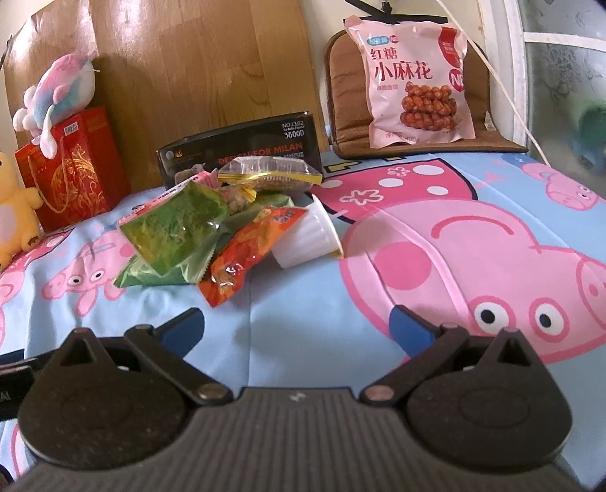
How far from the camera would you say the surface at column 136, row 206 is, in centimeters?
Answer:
It's roughly 41.2 centimeters from the lens.
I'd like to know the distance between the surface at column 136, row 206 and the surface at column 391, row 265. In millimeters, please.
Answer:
It's about 406 millimeters.
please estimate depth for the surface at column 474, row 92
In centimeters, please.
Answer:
Close to 44.7 centimeters.
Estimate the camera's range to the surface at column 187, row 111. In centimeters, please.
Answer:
Its depth is about 46.8 centimeters.
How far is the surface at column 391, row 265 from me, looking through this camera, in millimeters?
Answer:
I'd say 185 millimeters.
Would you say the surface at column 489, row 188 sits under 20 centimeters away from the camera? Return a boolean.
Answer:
False
